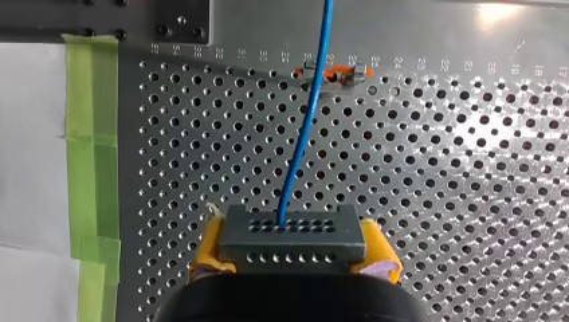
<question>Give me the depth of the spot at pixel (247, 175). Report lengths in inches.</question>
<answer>15.1 inches.</answer>
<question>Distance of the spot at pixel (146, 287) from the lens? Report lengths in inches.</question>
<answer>16.1 inches.</answer>
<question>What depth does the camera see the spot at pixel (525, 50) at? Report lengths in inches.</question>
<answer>13.7 inches.</answer>
